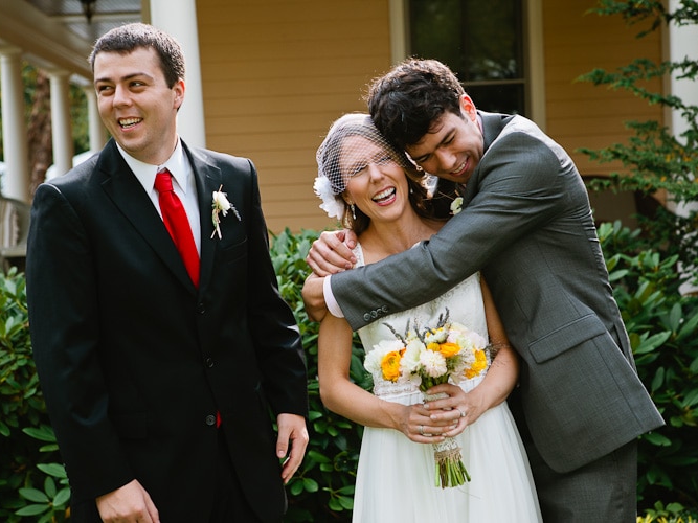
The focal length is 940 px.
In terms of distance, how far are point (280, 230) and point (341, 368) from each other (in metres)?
6.36

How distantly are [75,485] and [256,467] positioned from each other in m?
0.58

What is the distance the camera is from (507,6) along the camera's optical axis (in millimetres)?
9399

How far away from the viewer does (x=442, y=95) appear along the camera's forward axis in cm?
296

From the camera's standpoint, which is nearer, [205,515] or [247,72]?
[205,515]

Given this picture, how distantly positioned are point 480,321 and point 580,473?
581mm

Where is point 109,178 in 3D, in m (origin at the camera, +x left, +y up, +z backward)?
(0.70, 0.24, -2.76)

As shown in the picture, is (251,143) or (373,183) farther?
(251,143)

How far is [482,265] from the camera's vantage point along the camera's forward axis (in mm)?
2926

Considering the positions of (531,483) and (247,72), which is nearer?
(531,483)

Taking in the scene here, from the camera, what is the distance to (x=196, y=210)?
2918mm

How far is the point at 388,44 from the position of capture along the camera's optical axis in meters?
9.34

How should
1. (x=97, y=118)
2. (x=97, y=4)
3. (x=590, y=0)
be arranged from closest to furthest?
(x=590, y=0), (x=97, y=4), (x=97, y=118)

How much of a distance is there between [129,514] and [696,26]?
6158 millimetres

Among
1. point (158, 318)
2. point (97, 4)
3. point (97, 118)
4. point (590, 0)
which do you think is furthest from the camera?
point (97, 118)

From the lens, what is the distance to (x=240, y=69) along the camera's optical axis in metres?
9.42

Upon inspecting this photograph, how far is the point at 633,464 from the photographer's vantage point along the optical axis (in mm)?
3073

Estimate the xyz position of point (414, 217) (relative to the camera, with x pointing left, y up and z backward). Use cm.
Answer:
(-22, 15, -322)

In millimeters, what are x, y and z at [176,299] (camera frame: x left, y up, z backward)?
(504, -112, -2755)

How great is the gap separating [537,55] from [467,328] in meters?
6.93

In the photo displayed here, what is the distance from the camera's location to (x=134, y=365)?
2735 millimetres

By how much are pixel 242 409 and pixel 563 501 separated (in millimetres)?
1091

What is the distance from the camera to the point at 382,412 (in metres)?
3.01
